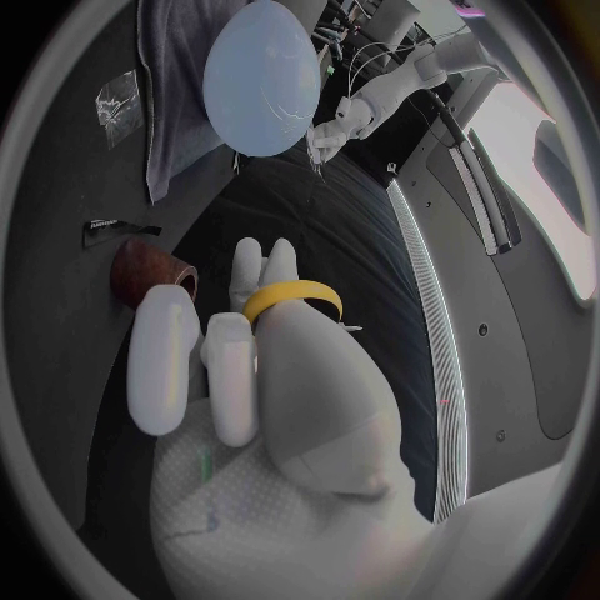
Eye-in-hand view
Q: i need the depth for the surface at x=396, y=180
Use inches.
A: 84.8 in
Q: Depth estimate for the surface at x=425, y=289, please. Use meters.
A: 1.395 m
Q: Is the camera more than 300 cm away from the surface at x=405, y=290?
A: No
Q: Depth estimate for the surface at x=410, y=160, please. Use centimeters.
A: 190.5 cm
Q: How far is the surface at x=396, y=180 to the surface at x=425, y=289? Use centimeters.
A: 166.6 cm
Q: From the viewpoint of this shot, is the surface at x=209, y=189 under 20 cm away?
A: No
